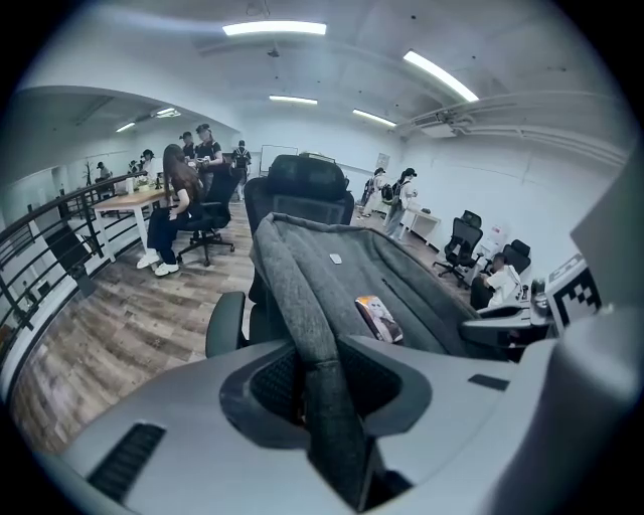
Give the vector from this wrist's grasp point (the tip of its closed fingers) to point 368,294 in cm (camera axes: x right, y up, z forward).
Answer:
(5.1, 0.9, 7.7)

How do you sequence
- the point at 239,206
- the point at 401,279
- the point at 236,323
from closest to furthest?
the point at 401,279, the point at 236,323, the point at 239,206

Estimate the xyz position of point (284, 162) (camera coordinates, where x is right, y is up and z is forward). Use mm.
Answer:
(-157, 397, 550)

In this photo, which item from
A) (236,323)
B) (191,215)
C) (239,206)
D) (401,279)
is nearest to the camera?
(401,279)

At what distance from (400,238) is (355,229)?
12.053ft

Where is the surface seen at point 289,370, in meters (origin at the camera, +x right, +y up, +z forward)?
(-0.022, -0.074, 0.086)

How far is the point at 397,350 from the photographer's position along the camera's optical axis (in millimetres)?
77

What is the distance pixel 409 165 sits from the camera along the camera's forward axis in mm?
4302

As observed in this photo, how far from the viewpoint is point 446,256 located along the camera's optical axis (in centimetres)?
213.4

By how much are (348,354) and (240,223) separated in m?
2.892

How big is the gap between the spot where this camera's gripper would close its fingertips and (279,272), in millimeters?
63

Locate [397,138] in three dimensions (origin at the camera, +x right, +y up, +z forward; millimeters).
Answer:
(2729, 4404, 4327)

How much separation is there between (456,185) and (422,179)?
4.057 feet

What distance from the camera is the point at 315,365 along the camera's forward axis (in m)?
0.091

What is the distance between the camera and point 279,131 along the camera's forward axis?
3996mm

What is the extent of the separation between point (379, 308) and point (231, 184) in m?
1.851

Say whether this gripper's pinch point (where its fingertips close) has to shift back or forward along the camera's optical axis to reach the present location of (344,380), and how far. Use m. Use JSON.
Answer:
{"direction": "back", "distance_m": 0.019}

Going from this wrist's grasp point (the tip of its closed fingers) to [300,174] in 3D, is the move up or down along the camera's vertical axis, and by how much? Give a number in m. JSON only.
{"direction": "up", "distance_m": 0.415}

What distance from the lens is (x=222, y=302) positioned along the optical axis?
0.376m

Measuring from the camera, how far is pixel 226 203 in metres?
1.447

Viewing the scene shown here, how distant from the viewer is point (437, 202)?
3285 mm

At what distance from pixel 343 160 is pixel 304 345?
5866 millimetres

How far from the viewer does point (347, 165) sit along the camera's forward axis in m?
4.824

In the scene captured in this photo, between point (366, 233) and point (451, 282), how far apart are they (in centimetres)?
278.6

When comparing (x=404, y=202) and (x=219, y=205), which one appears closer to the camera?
(x=219, y=205)

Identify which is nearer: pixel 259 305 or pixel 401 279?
pixel 401 279
